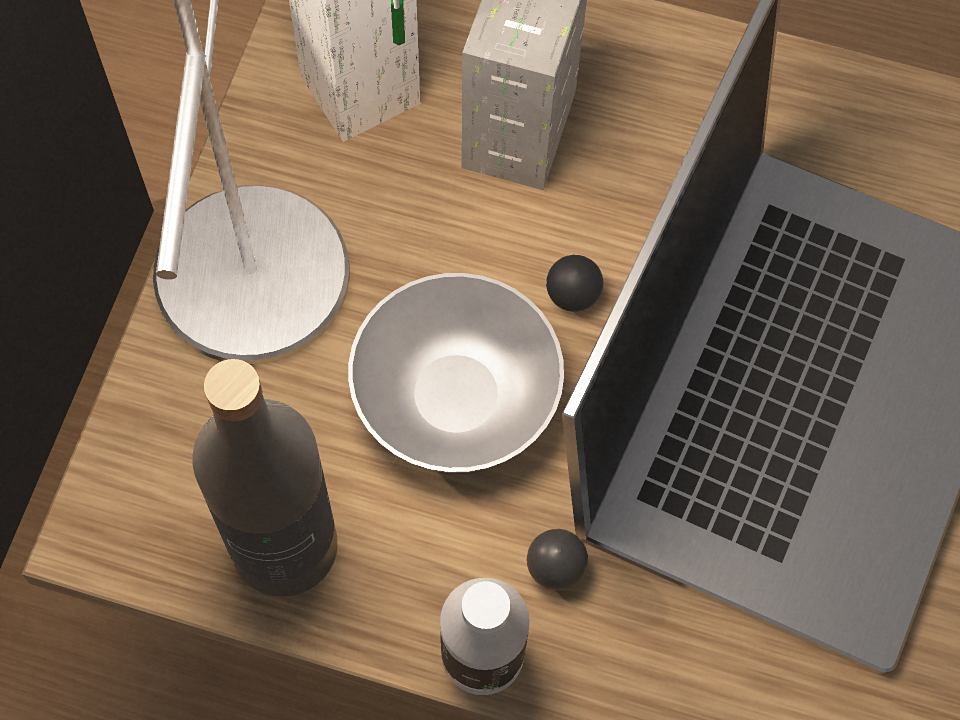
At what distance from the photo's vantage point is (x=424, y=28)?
1349 mm

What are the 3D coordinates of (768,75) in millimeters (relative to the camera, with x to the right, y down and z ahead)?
(207, -204, 1186)

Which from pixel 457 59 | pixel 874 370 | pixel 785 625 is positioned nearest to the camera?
pixel 785 625

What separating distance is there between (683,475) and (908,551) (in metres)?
0.166

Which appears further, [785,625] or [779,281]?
[779,281]

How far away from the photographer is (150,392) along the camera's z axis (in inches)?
48.06

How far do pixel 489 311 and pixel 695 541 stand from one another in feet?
0.741

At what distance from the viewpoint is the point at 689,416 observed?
1.206 meters

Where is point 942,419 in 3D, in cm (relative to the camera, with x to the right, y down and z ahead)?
(33.7, 4.3, 120.8)

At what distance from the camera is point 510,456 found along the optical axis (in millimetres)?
1153

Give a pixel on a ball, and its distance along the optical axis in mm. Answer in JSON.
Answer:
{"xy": [557, 559], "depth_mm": 1132}

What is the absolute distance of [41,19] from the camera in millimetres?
1582

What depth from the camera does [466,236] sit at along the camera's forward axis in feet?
4.182

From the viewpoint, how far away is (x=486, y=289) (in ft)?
3.981

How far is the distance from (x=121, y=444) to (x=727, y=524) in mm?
441

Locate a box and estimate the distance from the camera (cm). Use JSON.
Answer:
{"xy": [519, 86], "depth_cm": 116.6}

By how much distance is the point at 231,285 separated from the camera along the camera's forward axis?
1.240 metres

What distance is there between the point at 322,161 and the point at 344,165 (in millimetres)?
18

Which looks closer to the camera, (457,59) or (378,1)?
(378,1)
